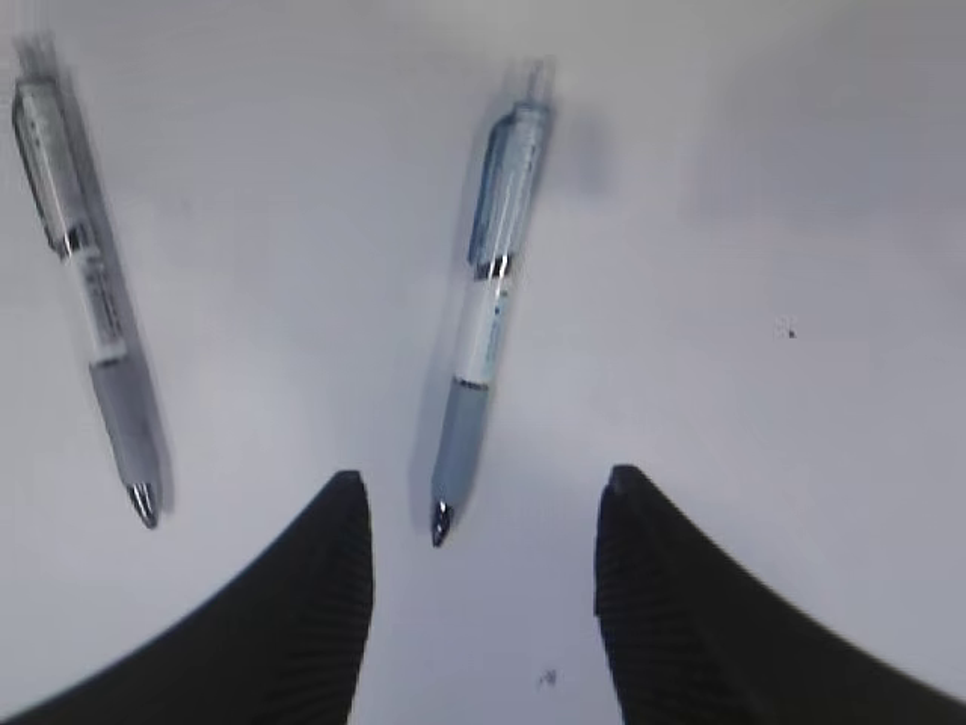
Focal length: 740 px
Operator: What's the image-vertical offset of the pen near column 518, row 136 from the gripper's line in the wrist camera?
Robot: Up by 0.036 m
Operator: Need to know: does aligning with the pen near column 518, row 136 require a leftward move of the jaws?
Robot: No
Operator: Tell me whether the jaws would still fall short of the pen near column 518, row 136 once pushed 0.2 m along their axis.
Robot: No
